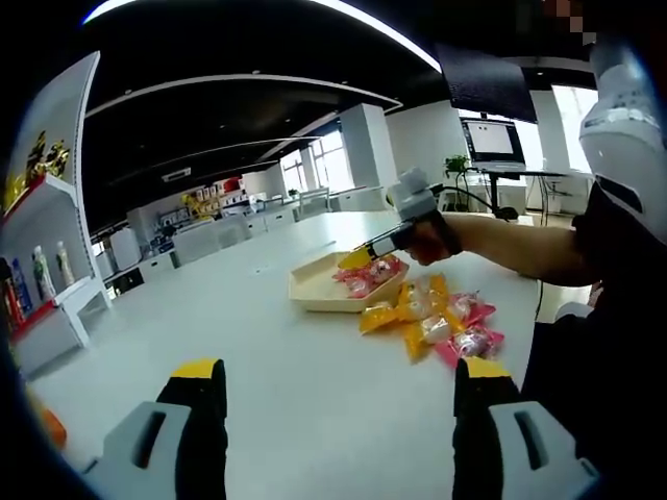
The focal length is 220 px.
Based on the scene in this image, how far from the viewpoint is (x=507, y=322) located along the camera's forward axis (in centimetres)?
20.2

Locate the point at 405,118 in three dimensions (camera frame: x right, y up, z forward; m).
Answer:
(1.543, 3.171, 4.299)

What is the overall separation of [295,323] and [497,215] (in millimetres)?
722

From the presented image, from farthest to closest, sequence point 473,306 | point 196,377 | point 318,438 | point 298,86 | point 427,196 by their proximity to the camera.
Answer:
point 298,86 → point 427,196 → point 473,306 → point 318,438 → point 196,377

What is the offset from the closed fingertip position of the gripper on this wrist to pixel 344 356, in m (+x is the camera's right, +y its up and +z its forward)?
(0.007, -0.067, 0.105)

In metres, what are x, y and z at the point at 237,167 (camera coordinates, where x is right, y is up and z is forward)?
(-3.045, 2.540, 5.633)

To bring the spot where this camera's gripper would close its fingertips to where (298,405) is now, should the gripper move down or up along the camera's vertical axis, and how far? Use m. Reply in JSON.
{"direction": "down", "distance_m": 0.095}

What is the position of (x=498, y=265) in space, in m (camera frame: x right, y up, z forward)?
(0.296, -0.022, 0.333)

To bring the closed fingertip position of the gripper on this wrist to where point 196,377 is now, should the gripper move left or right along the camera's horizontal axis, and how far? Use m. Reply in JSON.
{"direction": "left", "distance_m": 0.061}

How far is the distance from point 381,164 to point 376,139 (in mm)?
532

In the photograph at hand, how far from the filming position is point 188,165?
4.682m

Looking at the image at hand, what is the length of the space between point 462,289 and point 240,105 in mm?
3963

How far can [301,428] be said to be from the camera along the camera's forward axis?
0.475 ft

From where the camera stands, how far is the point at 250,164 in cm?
561.2

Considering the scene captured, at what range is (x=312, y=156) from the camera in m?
5.258

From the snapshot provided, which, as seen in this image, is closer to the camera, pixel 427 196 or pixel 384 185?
pixel 427 196

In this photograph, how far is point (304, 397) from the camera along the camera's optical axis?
0.180 m

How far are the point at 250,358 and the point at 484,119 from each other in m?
1.191

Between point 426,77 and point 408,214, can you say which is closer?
point 408,214

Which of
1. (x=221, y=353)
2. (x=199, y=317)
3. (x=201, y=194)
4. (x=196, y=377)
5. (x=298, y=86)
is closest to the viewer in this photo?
(x=196, y=377)

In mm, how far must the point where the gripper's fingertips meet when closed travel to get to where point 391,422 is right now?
101

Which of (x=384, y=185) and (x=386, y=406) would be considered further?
(x=384, y=185)

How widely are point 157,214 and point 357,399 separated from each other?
7.219m

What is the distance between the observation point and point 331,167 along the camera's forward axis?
520.8 centimetres

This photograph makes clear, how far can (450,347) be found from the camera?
182mm

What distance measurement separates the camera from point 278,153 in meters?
5.457

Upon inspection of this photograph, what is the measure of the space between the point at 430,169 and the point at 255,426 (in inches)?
201.32
